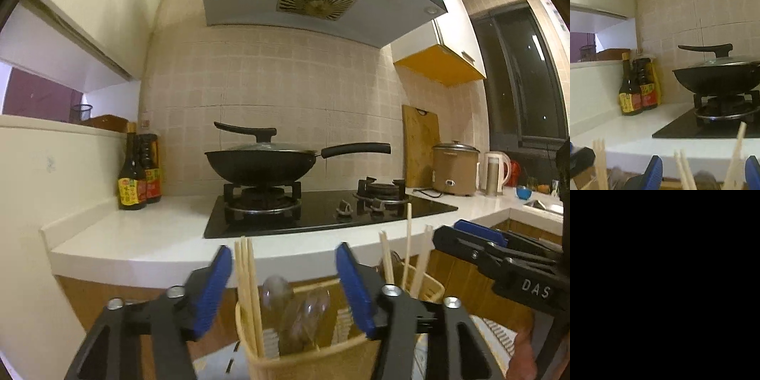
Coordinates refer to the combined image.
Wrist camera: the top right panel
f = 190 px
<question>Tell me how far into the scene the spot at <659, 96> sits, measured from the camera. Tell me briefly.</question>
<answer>1007 millimeters, roughly.</answer>
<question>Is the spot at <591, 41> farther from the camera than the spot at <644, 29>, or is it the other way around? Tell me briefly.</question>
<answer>The spot at <591, 41> lies farther out.</answer>
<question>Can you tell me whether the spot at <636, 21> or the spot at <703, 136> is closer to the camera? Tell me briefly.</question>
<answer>Going with the spot at <703, 136>.</answer>
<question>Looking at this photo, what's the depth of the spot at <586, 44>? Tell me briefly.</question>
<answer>The depth is 1293 millimeters.</answer>
